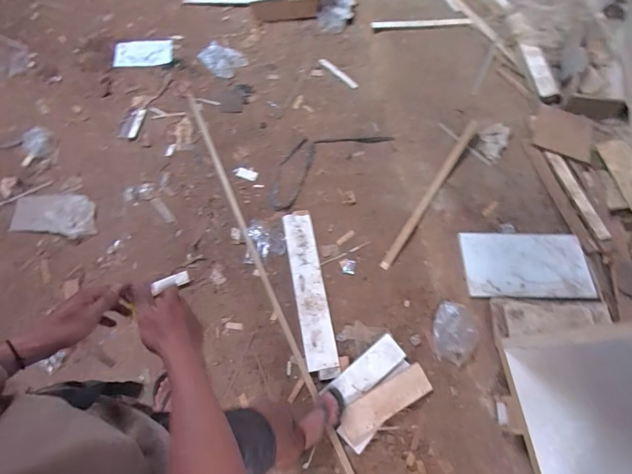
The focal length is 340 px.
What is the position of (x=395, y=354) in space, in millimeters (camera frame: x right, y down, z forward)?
(314, 462, 1343)

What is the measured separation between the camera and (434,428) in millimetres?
1280

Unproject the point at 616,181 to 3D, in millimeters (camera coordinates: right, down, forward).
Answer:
(1433, -264, 1636)

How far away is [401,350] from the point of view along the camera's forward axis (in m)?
1.356

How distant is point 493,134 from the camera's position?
177.0 centimetres

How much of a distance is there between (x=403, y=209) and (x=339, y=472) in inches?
42.97

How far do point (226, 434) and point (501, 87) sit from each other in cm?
216.2

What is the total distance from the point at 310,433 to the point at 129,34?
7.585 ft

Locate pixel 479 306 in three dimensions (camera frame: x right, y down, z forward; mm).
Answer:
(673, 287, 1411)

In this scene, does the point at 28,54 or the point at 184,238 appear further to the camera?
the point at 28,54

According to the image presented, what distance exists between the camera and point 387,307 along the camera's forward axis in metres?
1.449

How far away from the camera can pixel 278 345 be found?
1352 mm

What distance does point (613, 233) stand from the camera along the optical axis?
1.576 m

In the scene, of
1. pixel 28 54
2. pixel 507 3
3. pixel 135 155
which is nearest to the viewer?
pixel 135 155

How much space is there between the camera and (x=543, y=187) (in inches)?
64.86

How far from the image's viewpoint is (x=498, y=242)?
1.523 metres

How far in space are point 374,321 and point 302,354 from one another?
0.330 m

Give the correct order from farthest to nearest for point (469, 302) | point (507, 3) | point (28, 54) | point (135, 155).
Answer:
point (507, 3) → point (28, 54) → point (135, 155) → point (469, 302)

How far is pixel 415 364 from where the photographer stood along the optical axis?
4.292ft

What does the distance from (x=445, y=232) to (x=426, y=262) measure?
6.57 inches

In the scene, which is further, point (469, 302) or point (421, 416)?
point (469, 302)

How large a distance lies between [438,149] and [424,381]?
1.095 m

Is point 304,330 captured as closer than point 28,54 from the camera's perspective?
Yes
